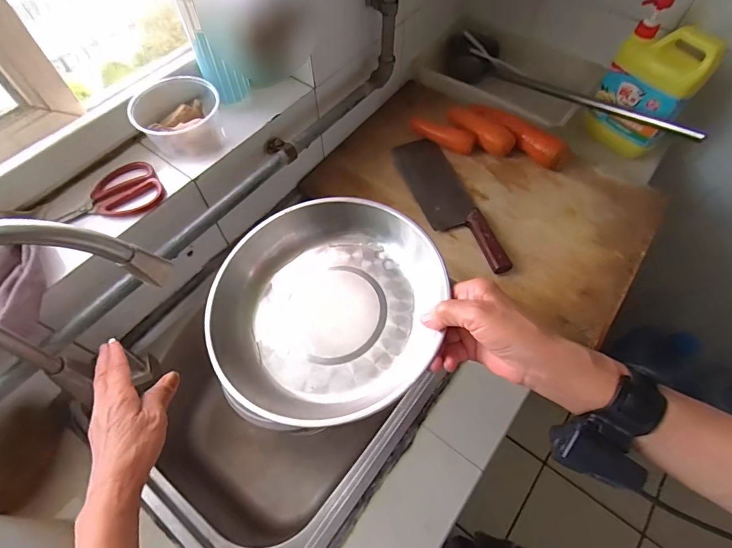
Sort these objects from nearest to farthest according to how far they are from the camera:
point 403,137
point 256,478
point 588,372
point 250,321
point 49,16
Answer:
point 588,372
point 250,321
point 49,16
point 256,478
point 403,137

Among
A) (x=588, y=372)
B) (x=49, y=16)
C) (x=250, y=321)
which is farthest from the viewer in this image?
(x=49, y=16)

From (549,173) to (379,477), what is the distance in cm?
57.6

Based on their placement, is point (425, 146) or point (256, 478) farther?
point (425, 146)

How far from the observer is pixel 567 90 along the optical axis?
0.794m

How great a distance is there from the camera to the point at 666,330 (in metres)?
1.201

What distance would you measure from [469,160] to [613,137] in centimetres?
29.8

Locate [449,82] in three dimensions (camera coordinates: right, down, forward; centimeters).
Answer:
(17.5, -40.5, 85.1)

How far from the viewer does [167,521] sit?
49.9cm

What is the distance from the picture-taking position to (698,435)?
30.3cm

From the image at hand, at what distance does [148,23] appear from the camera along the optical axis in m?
0.578

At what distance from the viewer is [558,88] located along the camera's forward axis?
804 millimetres

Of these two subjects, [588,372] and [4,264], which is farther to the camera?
[4,264]

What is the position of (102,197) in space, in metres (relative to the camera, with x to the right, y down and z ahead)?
(-0.349, -0.101, 0.534)

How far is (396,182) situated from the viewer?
0.724 meters

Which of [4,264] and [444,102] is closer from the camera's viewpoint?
[4,264]

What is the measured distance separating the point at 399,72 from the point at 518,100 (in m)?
0.258

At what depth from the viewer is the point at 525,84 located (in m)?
0.844

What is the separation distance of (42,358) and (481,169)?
0.723 meters

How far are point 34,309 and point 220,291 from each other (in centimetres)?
22.6

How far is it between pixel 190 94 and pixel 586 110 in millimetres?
754

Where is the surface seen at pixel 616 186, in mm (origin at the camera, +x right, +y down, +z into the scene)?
(444, -155, 716)

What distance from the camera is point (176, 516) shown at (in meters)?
0.506
